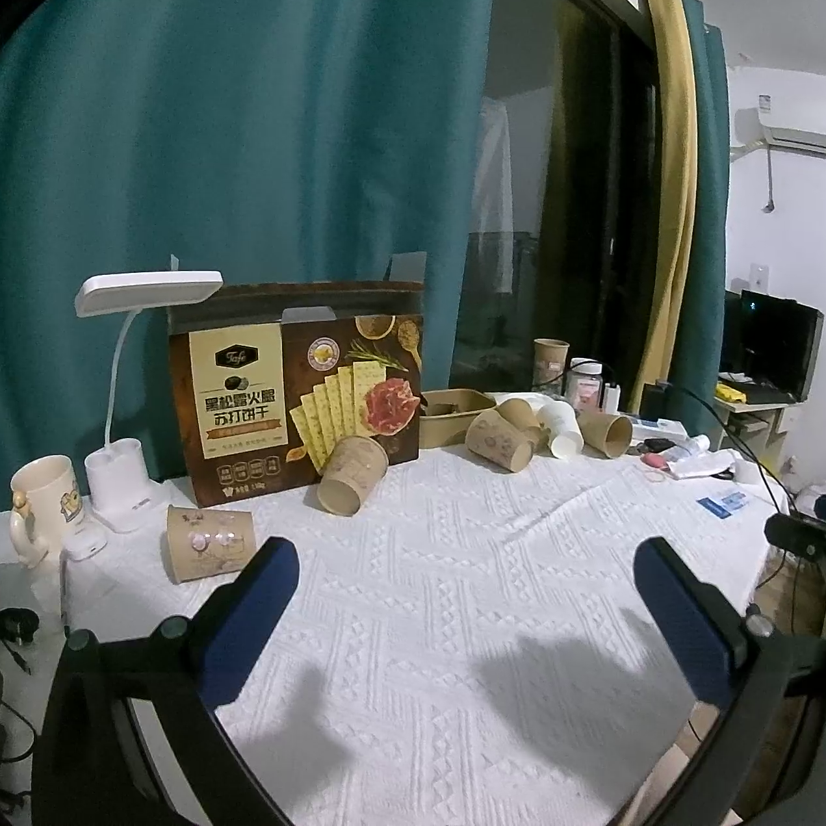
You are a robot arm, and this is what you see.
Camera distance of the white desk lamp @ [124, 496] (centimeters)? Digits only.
35.6

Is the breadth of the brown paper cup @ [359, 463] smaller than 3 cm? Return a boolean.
False

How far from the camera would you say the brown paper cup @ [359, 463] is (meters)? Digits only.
0.460

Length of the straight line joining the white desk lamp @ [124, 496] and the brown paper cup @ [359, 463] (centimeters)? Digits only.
31.9

